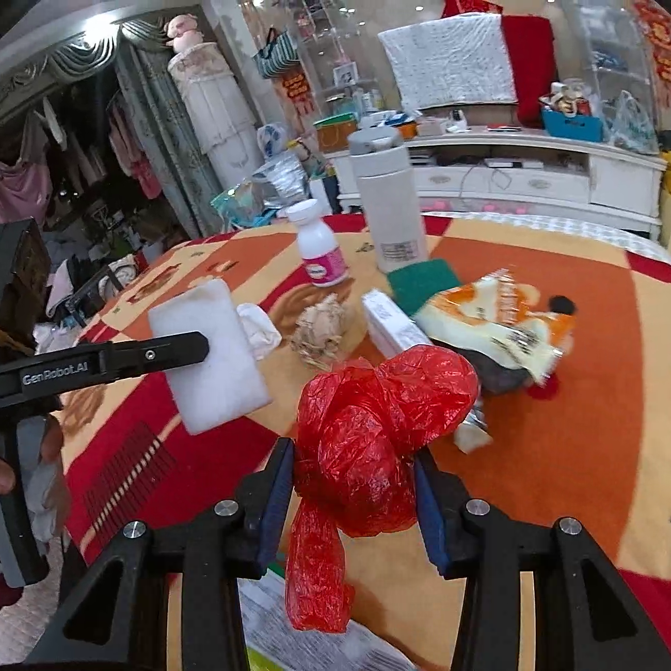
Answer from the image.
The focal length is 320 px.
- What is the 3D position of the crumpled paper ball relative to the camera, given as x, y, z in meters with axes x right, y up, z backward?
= (-0.020, 0.031, -0.272)
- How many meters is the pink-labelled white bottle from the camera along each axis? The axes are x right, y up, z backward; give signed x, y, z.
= (-0.031, 0.135, -0.363)
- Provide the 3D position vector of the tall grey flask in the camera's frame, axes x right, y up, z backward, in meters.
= (0.049, 0.169, -0.304)
